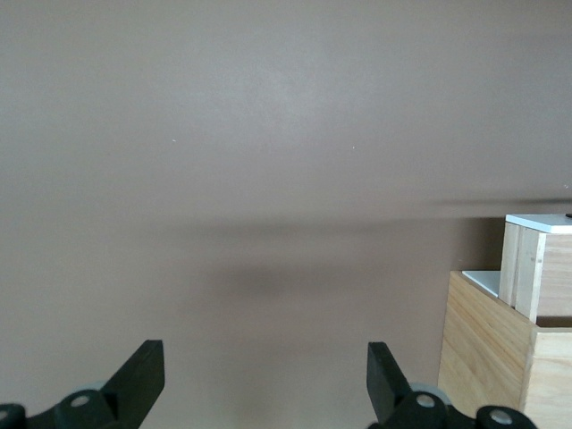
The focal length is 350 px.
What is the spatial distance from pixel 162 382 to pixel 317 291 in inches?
17.85

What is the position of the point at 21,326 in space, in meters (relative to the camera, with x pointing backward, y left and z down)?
(-0.585, 0.455, 0.185)

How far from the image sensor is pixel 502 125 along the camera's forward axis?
0.540 meters

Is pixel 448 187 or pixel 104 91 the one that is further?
pixel 448 187

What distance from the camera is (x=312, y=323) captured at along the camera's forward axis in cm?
59.9

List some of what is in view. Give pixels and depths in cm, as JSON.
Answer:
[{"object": "drawer", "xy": [536, 259], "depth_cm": 40.1}, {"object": "box", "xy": [487, 358], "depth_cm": 47.7}]

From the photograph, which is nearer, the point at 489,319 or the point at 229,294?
the point at 489,319

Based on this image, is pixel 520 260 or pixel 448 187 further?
pixel 448 187

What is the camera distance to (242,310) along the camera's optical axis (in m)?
0.591

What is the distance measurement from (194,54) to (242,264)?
332 millimetres

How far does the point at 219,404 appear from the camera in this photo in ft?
2.057

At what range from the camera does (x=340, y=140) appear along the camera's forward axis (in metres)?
0.538

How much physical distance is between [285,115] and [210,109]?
0.114m

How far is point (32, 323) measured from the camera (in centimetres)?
58.5

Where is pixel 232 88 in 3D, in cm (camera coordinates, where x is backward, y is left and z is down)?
(-51.8, 8.4, -19.6)

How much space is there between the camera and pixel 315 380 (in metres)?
0.622

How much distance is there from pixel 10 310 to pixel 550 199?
0.920 m

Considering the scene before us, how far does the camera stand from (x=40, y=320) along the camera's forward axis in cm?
58.4
